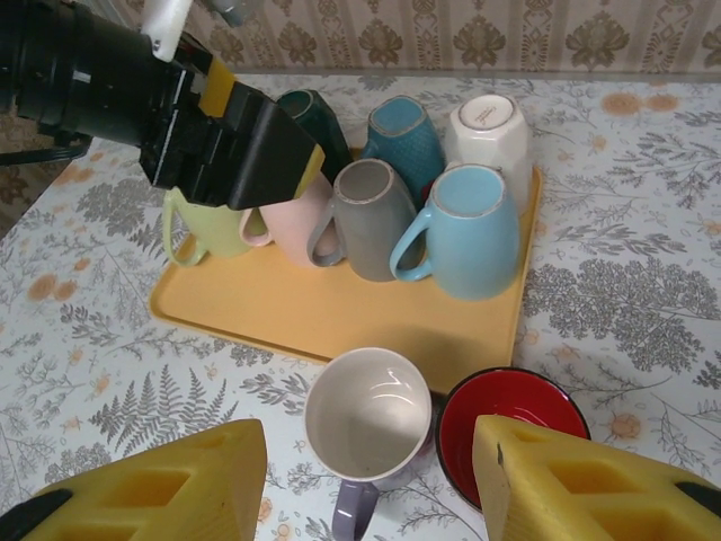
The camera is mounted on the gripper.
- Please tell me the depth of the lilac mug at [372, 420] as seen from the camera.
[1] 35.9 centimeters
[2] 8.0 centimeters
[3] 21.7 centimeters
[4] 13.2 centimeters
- 1
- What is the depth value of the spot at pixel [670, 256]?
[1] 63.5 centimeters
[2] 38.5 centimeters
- 2
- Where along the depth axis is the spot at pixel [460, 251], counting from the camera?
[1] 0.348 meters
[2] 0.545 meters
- 1
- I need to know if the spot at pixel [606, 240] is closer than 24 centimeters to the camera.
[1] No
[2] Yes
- 1
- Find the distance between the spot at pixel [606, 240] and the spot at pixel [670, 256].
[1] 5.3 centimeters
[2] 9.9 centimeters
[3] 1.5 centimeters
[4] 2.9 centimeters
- 1
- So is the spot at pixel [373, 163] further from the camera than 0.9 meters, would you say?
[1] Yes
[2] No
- 2
